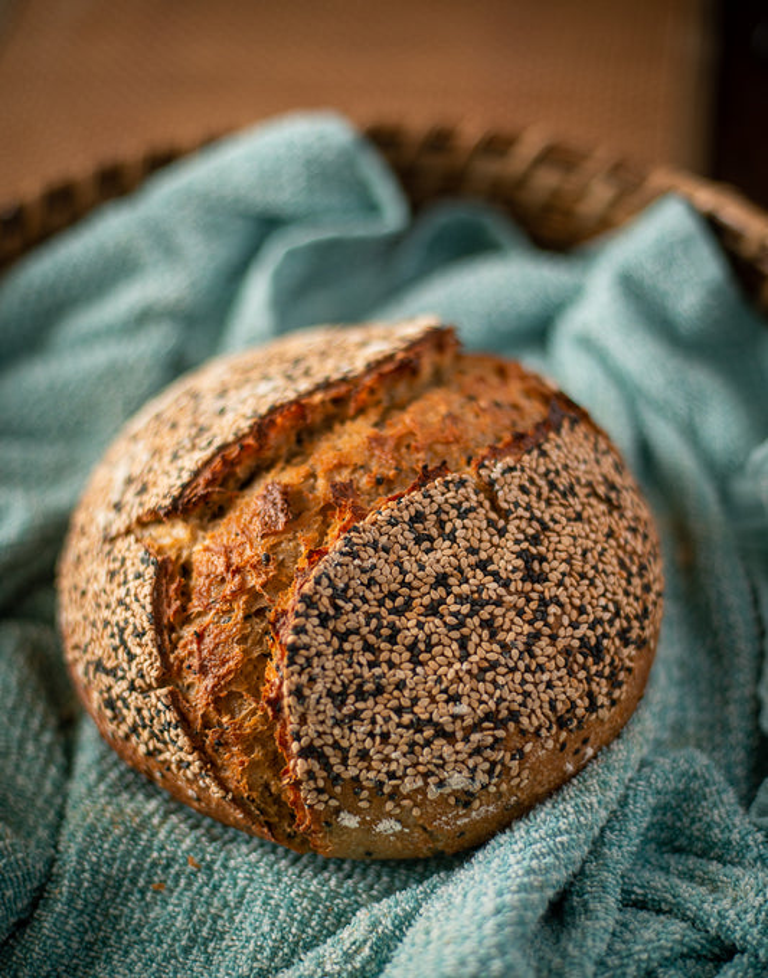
width of the round sourdough loaf in scene (inches) = 6
the round sourdough loaf depth estimate (inches) = 14
